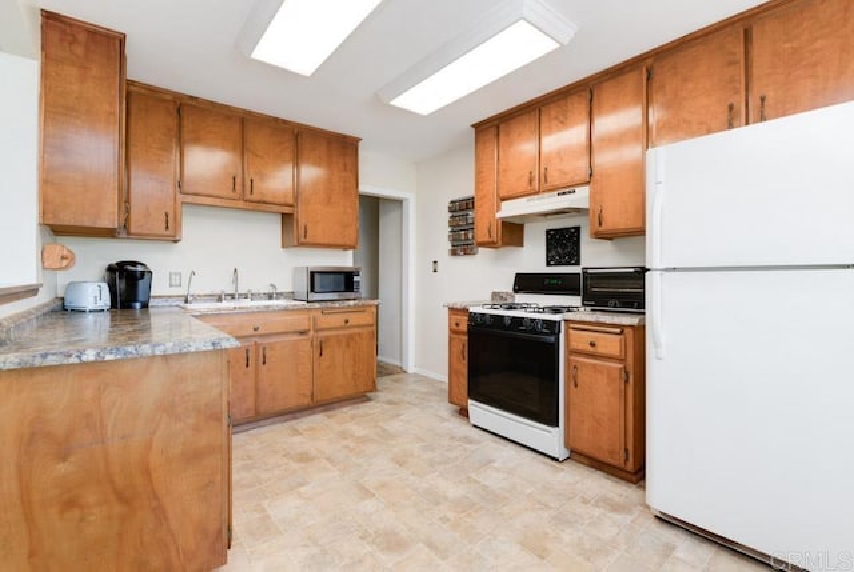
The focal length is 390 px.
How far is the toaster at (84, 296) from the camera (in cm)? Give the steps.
Edge pixels: (63, 297), (110, 297)
Physical size ≈ 28.3 cm
Size in pixels = 110 - 63 = 47 px
Depth = focal length * physical size / size in pixels = 390 * 28.3 / 47 = 234.8 cm
